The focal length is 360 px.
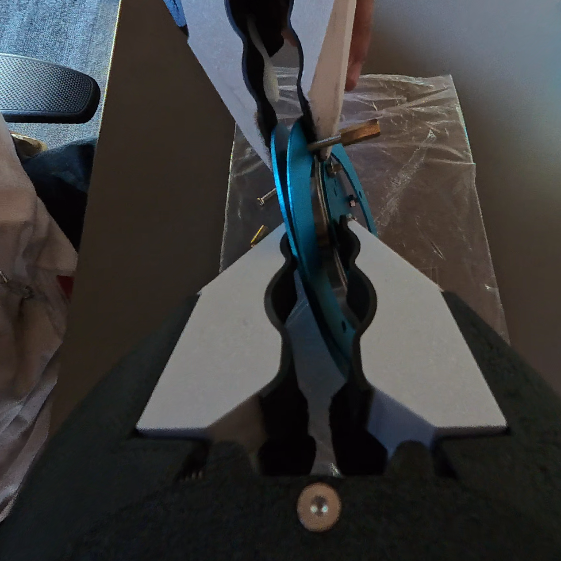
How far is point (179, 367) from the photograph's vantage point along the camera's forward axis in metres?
0.079

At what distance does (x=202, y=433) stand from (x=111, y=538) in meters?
0.018

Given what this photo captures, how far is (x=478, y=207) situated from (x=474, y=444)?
0.728 ft

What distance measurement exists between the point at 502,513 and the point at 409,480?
1.3cm

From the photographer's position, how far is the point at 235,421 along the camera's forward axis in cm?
6.8

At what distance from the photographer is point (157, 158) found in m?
0.257

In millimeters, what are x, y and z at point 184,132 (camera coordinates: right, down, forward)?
(-69, -110, 265)

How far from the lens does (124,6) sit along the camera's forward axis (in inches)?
12.30

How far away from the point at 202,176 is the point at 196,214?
0.099ft

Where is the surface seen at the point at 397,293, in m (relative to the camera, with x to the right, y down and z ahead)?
(0.031, 0.003, 0.092)

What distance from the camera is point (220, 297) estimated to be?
0.320 feet

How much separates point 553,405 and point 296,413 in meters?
0.147

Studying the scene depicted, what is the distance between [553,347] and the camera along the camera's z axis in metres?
0.201

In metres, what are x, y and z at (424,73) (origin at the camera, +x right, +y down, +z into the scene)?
(0.123, -0.178, 0.281)

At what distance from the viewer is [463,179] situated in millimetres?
243

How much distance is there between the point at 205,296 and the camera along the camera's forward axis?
0.098 metres

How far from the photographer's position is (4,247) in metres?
0.302
